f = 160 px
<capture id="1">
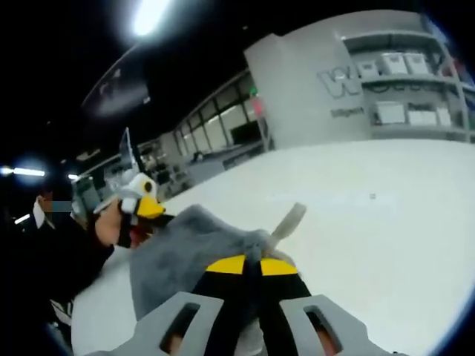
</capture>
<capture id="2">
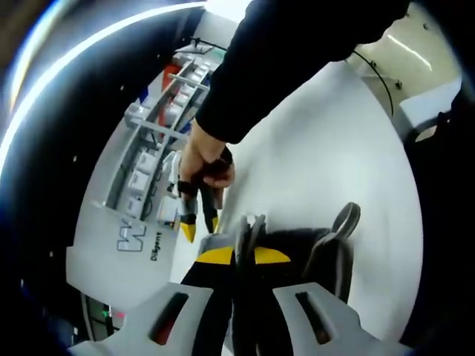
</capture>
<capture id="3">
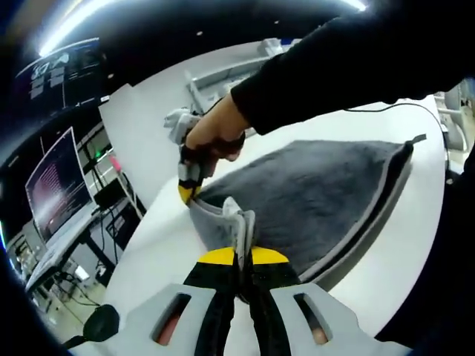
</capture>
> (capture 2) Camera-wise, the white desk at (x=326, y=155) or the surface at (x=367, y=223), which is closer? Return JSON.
{"estimate": "surface at (x=367, y=223)"}
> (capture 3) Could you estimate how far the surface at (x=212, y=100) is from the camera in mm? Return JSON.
{"estimate_mm": 2178}
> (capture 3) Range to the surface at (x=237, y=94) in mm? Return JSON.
{"estimate_mm": 186}
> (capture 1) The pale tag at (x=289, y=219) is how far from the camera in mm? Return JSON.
{"estimate_mm": 234}
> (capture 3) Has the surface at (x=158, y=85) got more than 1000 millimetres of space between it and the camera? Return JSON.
{"estimate": true}
